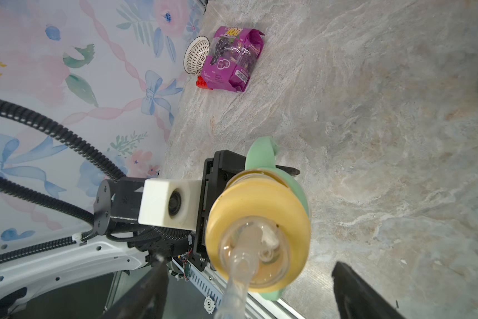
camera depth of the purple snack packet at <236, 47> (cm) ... 48.4
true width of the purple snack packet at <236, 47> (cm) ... 13.4
